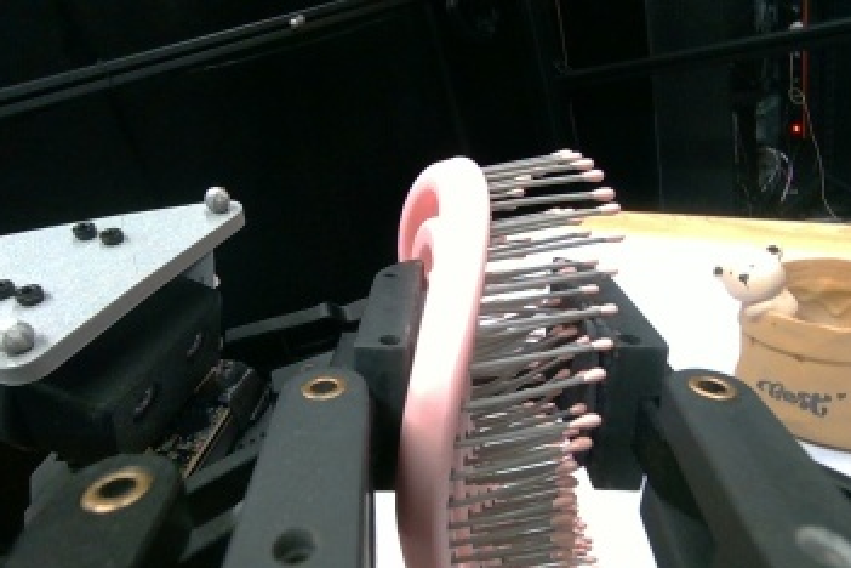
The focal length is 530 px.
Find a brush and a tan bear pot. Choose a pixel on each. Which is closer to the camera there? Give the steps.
Brush: at (493, 442), depth ≈ 8.4 cm
Tan bear pot: at (830, 360), depth ≈ 24.1 cm
Compare the depths: 8.4 < 24.1
Answer: brush
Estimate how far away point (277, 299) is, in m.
1.227
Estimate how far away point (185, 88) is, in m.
1.018
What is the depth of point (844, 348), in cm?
23.5
